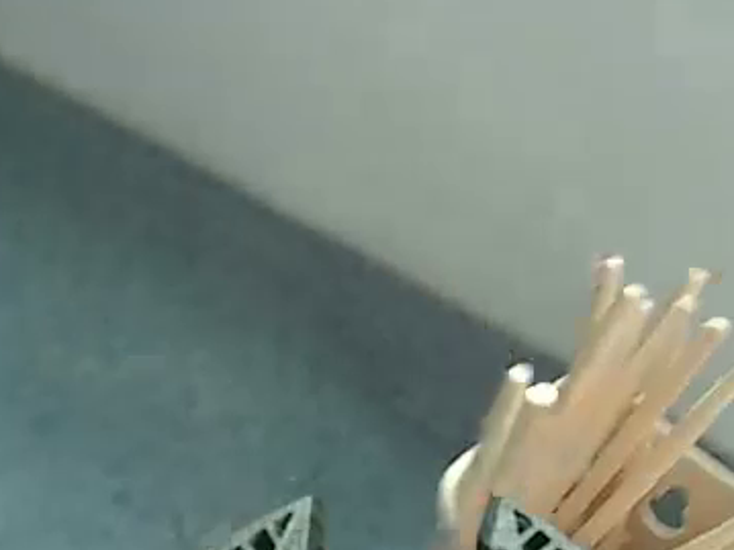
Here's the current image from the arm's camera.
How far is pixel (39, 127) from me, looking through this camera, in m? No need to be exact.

Around 0.55 meters

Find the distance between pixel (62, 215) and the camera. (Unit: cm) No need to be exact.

Around 50 centimeters

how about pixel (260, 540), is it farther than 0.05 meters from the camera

Yep

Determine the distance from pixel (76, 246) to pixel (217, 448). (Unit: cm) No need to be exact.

Around 15 centimeters

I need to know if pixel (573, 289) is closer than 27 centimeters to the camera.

Nope

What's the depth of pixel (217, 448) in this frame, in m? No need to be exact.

Around 0.40 meters

